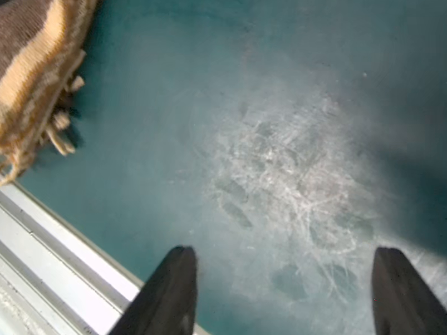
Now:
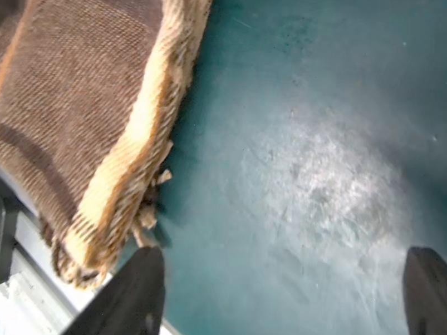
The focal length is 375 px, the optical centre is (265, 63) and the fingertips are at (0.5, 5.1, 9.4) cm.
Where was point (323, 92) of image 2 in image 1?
[271, 36]
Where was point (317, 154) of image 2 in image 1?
[263, 92]
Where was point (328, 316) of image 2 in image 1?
[267, 236]
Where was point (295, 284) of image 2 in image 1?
[239, 210]
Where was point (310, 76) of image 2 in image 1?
[260, 22]
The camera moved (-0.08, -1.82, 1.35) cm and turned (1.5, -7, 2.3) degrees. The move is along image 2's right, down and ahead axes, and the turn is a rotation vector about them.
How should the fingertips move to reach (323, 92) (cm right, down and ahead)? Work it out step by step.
In image 1: (271, 36)
Lens distortion: small, but non-square pixels can throw off triangulation
Estimated depth ≈ 15.2 cm
Right of the camera = (x - centre x) × depth / focal length = (323 - 265) × 15.2 / 375 = 2.4 cm
Down from the camera = (y - centre y) × depth / focal length = (92 - 63) × 15.2 / 375 = 1.2 cm
Offset = (right, down, depth) - fingertips = (2.4, 1.2, 15.2) - (0.5, 5.1, 9.4) = (1.9, -3.9, 5.8) cm
Between the fingers? no
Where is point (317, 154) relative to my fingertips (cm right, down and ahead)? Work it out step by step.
In image 1: (263, 92)
Lens distortion: small, but non-square pixels can throw off triangulation
Estimated depth ≈ 15.3 cm
Right of the camera ≈ 2.1 cm
Down from the camera ≈ 3.5 cm
Offset = (right, down, depth) - fingertips = (2.1, 3.5, 15.3) - (0.5, 5.1, 9.4) = (1.6, -1.6, 5.9) cm
Between the fingers? no
